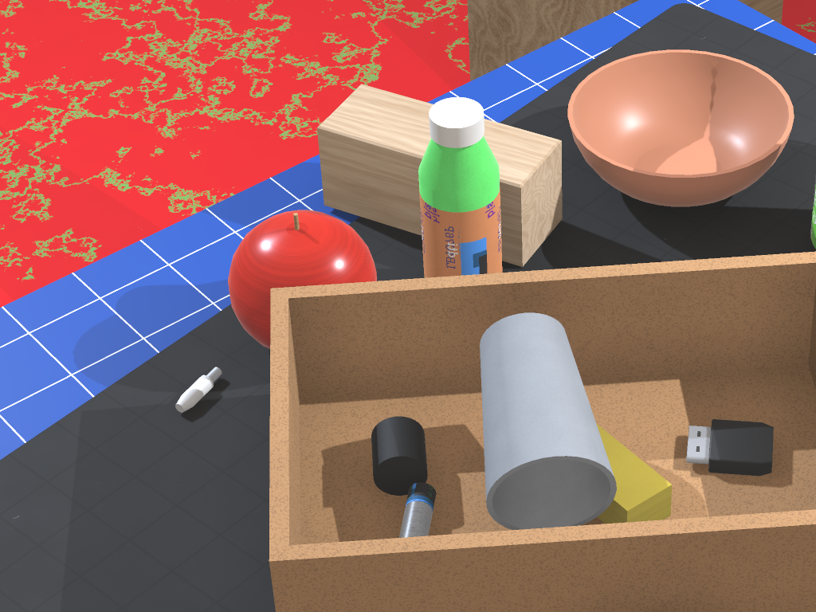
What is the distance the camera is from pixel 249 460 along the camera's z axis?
1.152 metres

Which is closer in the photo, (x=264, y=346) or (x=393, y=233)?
(x=264, y=346)

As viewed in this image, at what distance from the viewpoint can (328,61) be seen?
9.755 ft

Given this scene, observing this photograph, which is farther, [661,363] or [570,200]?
[570,200]

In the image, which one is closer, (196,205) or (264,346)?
(264,346)

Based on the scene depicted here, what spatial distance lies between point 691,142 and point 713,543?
1.354ft

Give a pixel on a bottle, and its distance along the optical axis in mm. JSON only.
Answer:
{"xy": [459, 194], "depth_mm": 1180}

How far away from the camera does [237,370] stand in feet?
3.967

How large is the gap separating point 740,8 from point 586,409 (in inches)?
19.72

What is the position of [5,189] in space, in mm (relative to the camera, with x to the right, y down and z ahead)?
(-520, -151, 2780)

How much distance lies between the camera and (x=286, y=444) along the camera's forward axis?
1.051 metres

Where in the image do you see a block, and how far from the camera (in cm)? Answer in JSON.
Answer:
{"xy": [390, 156], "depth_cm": 126.8}

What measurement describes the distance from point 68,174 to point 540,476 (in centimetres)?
179.1

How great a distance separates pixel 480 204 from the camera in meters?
1.188

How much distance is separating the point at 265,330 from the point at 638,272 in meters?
0.207

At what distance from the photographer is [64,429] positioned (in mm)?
1179

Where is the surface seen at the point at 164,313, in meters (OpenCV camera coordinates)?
(-0.142, 0.004, 1.256)

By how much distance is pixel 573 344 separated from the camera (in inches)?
45.98

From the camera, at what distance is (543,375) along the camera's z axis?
107.6cm
